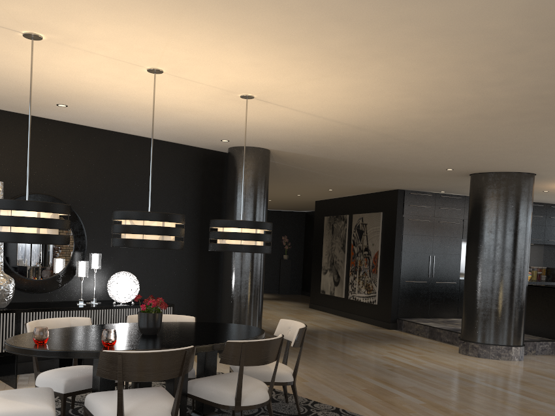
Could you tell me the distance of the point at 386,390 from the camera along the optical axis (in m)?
6.02

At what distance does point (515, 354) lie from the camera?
8.30m

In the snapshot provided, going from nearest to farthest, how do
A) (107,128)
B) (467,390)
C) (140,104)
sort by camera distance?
(140,104) < (467,390) < (107,128)

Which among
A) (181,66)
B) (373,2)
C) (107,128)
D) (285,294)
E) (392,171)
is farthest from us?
(285,294)

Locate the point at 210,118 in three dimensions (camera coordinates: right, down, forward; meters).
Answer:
(-0.67, -0.89, 5.89)

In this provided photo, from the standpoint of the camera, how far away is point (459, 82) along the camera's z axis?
4354 millimetres

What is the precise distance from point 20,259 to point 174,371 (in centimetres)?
322

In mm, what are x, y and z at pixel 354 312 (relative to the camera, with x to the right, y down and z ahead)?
(1674, 2267, 12443)

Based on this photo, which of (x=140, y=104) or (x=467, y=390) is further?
(x=467, y=390)

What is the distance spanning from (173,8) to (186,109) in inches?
91.2

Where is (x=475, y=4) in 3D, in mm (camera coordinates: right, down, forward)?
(990, -1017, 3047)

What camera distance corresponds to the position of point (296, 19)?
3328 mm

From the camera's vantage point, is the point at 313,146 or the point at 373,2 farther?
the point at 313,146

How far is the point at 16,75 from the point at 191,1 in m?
2.22

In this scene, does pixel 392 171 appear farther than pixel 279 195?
No

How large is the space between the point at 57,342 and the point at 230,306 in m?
3.68

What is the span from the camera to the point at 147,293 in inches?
276

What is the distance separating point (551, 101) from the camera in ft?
15.6

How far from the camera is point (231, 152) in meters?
7.48

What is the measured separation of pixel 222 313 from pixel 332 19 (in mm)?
4796

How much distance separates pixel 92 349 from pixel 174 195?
3920 mm

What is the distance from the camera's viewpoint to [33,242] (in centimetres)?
344

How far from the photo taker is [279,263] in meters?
18.9
